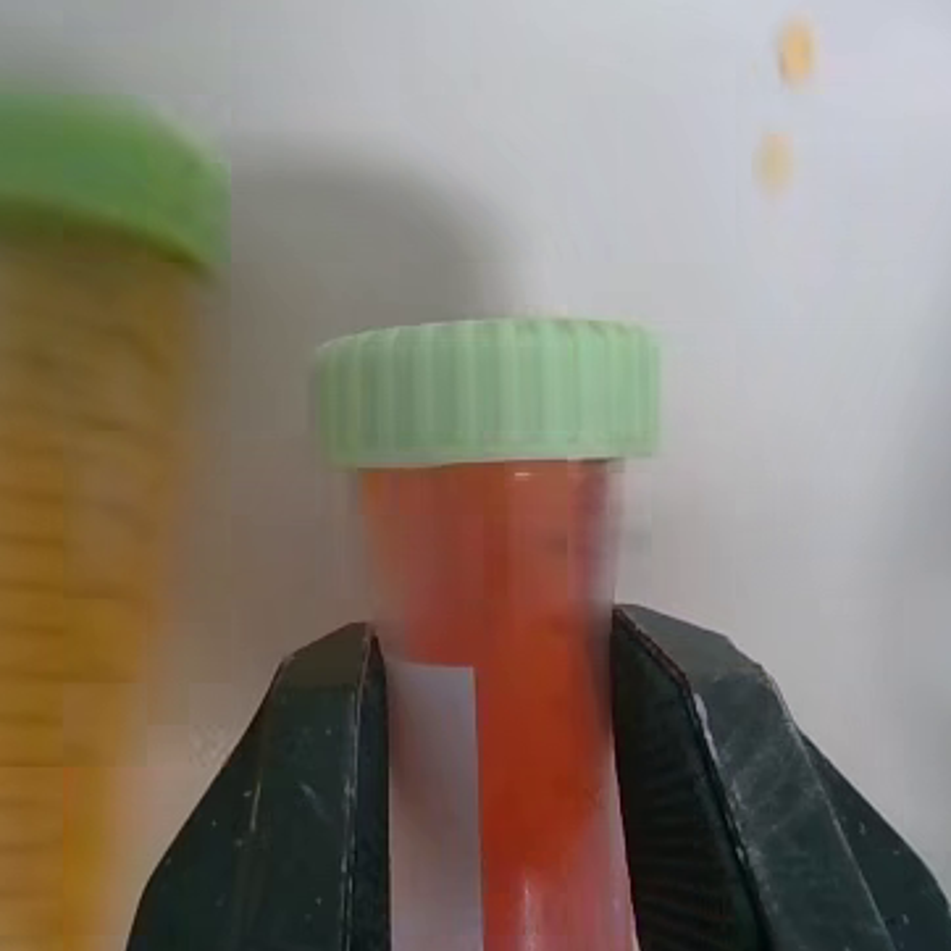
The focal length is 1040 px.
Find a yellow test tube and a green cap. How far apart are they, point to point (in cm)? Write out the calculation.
Yellow test tube: pixel (74, 216), depth ≈ 11.0 cm
Green cap: pixel (455, 392), depth ≈ 8.6 cm
Difference across the image ≈ 4.6 cm
Depth difference = 11.0 − 8.6 = 2.4 cm
Straight-line distance = √(difference across the image² + depth difference²) = √(4.6² + 2.4²) = 5.2 cm
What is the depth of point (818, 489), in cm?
13.4
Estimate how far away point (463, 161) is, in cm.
13.2
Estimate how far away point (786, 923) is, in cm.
6.1
